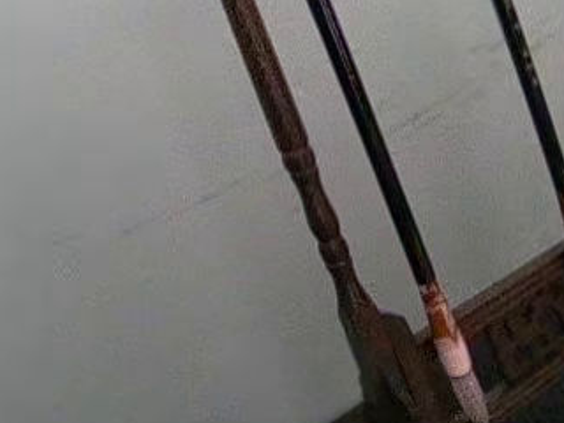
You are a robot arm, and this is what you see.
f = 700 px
- closer one? pixel (489, 161) / pixel (133, 168)
- Pixel (133, 168)
- closer one? pixel (492, 207) / pixel (37, 97)
- Pixel (37, 97)
- i need the depth for pixel (242, 219)
Roughly is fine.
- Approx. 42 centimetres
- Pixel (286, 231) is how far from the camera? Roughly is fine.
- Approx. 43 centimetres
- Give the 3D distance separating pixel (37, 97) and pixel (25, 201). Roughly is fine.
- Approx. 6 centimetres
- Depth reading at pixel (25, 201)? Roughly is fine.
- Approx. 38 centimetres
